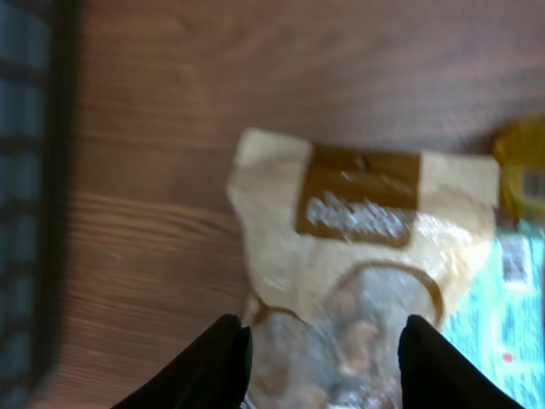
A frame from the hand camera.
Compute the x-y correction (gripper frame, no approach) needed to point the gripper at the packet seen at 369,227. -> Right: 0.033 m / down: 0.032 m.
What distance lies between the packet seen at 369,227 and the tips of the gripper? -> Approximately 0.122 m.
